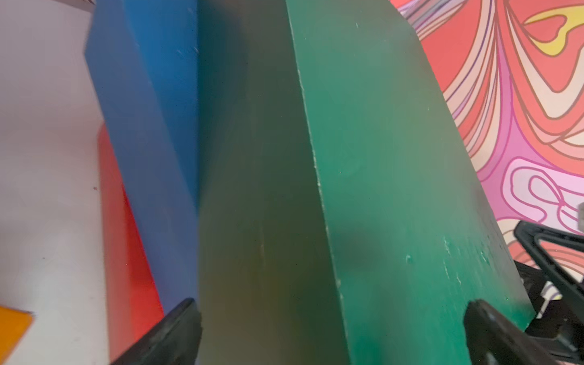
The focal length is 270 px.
1. What's farther from the viewpoint: the spot at <460, 87> or the spot at <384, 235>?
A) the spot at <460, 87>
B) the spot at <384, 235>
A
2. What distance is the spot at <508, 19> from the camera at?
A) 29.7 centimeters
B) 49.2 centimeters
B
3. Is the spot at <542, 137> less than 30 centimeters out from the lens?
A) Yes
B) No
B
